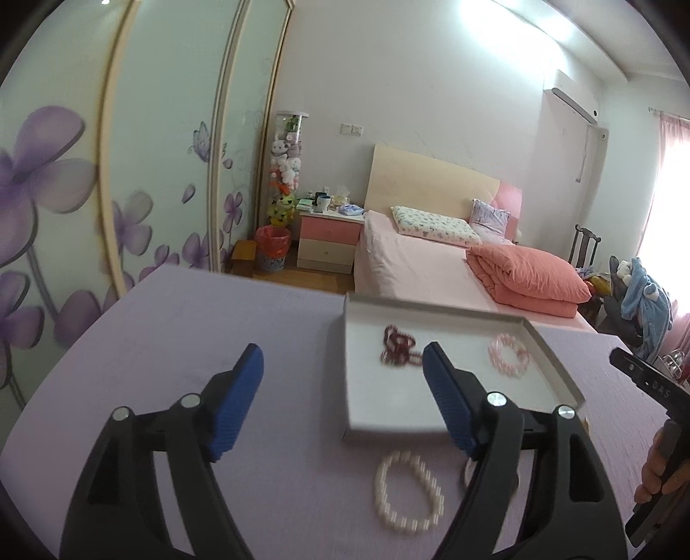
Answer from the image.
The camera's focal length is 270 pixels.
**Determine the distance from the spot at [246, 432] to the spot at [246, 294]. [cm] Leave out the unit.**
22.1

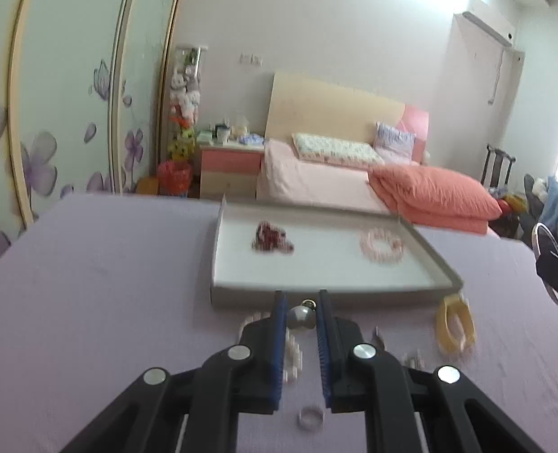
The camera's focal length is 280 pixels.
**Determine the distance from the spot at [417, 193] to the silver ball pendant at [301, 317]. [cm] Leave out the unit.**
127.7

